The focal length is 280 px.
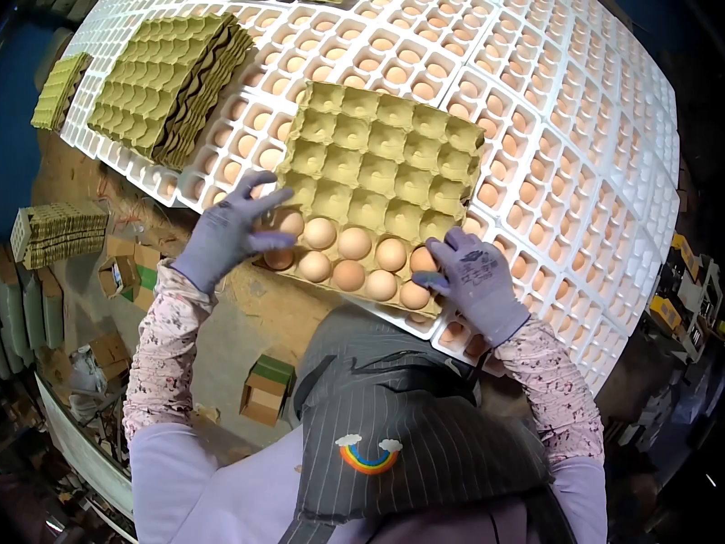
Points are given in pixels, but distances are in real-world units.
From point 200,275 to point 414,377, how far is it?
0.304 metres

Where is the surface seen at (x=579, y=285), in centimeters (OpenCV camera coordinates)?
(46.5, 3.0, 45.9)

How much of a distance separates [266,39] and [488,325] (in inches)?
24.61

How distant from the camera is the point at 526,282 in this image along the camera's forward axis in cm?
45.4

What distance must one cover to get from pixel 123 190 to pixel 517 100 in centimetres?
218.0

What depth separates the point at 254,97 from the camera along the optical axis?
0.410m

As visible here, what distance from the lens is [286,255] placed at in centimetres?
37.2

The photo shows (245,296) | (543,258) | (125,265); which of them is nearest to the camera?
(543,258)

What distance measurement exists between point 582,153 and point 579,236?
177mm

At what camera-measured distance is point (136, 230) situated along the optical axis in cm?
134.9

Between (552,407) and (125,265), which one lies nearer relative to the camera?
(552,407)

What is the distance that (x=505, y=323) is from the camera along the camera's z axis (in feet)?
0.921

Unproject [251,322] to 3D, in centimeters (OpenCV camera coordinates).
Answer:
(-59.5, 27.5, 140.1)

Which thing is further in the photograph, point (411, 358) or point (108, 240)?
point (108, 240)

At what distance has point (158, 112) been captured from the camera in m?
0.288

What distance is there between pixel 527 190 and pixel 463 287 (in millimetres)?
324

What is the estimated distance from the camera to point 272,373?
1349mm

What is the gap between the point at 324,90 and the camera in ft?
1.149

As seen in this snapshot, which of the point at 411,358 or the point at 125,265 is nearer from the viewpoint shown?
the point at 411,358

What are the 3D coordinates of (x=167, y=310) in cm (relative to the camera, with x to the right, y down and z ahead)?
(-21.2, 4.4, 24.8)

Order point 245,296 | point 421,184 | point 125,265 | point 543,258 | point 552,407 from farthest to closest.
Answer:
1. point 245,296
2. point 125,265
3. point 543,258
4. point 421,184
5. point 552,407

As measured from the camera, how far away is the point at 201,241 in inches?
10.75

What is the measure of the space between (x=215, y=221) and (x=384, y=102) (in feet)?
0.929
